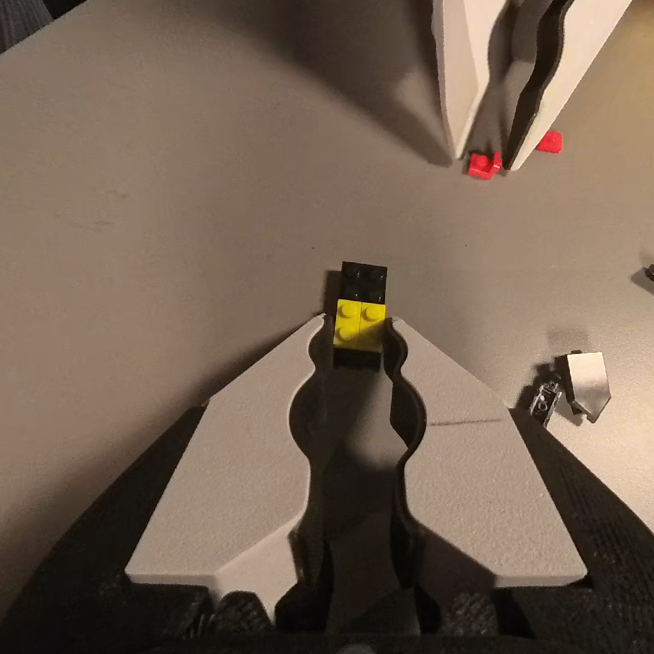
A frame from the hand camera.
From the lens, the point at column 387, row 94 is about 20 centimeters away.
Relative to the camera, the point at column 287, row 609 sits at a depth of 12 centimeters.
In this image, the depth of the point at column 605, row 299 is roughly 16 centimeters.
The camera sees the point at column 414, row 619 at a depth of 12 centimeters.
Measured from the camera, the point at column 180, row 461 is 8 centimeters away.
Along the camera's viewing axis, the point at column 295, row 134 is 19 centimeters out.
Relative to the camera, the point at column 634, row 77 sits at a depth of 21 centimeters.
The 3D distance between the point at column 387, row 94 and the point at column 180, row 461 comes to 17 centimeters.
